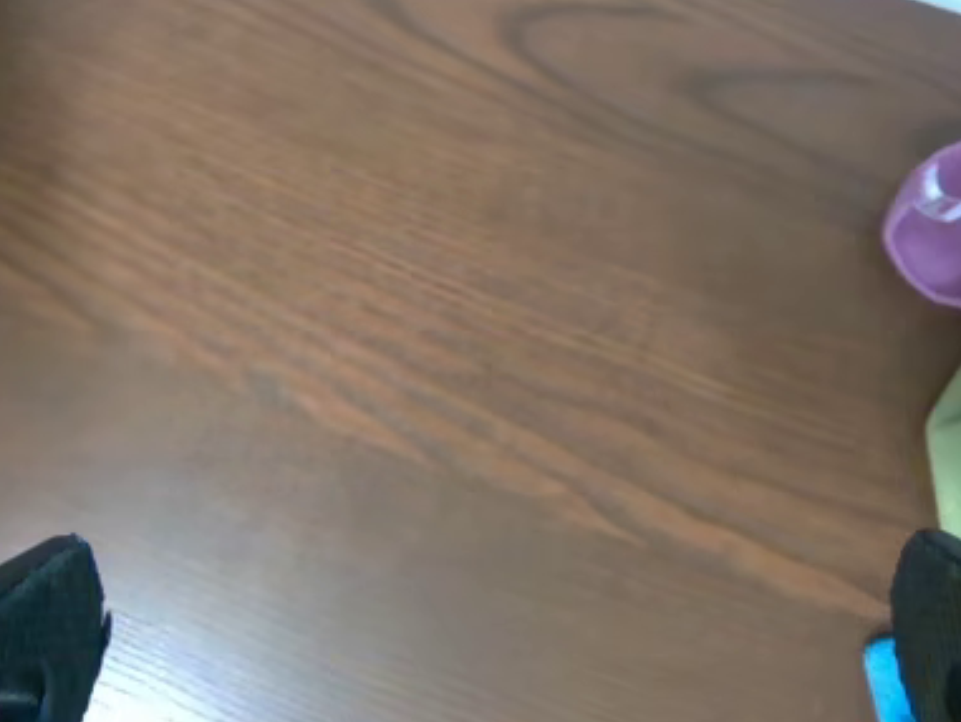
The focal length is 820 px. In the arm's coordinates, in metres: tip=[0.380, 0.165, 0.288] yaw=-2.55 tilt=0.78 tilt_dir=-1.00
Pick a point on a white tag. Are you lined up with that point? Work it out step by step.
White tag: pixel (942, 208)
Going straight down, the gripper lands at: (473, 598)
Gap right in the picture ≈ 0.238 m
Gap up in the picture ≈ 0.188 m
Picture right, in the arm's axes = (cos(yaw), sin(yaw)) = (cos(-2.55), sin(-2.55)) = (-0.830, -0.558)
Picture up, in the arm's axes = (-sin(yaw), cos(yaw)) = (0.558, -0.830)
Move = gap right × picture right + gap up × picture up = 0.238 × (-0.830, -0.558) + 0.188 × (0.558, -0.830) = (-0.093, -0.289) m
Goal = tip + move = (0.380, 0.165) + (-0.093, -0.289) = (0.287, -0.124) m
Length of the move = √((-0.093)² + (-0.289)²) = 0.304 m
Lined up (within 0.02 m)? 0.304 ≥ 0.02, so no
